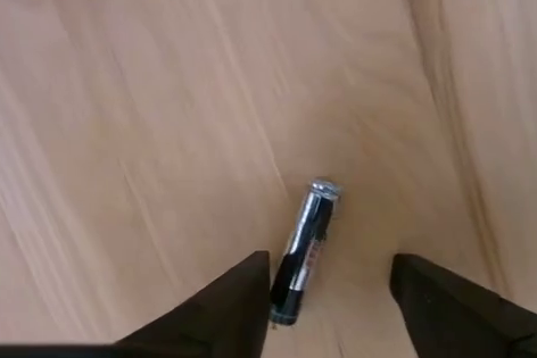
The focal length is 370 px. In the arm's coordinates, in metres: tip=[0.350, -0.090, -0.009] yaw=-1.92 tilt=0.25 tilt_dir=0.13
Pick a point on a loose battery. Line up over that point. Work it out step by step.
Loose battery: pixel (305, 255)
Spot straight below the gripper: (343, 266)
Error right in the image ~ -0.010 m
Error up in the image ~ 0.006 m
Image right, in the arm's axes = (cos(yaw), sin(yaw)) = (cos(-1.92), sin(-1.92)) = (-0.342, -0.940)
Image up, in the arm's axes = (-sin(yaw), cos(yaw)) = (0.940, -0.342)
Move = error right * image right + error up * image up = -0.010 * (-0.342, -0.940) + 0.006 * (0.940, -0.342) = (0.009, 0.007) m
New position = tip + move = (0.350, -0.090) + (0.009, 0.007) = (0.359, -0.083) m
Distance to move = sqrt(0.009**2 + 0.007**2) = 0.011 m
Lined up to begin with (within 0.02 m)? 0.011 < 0.02, so yes
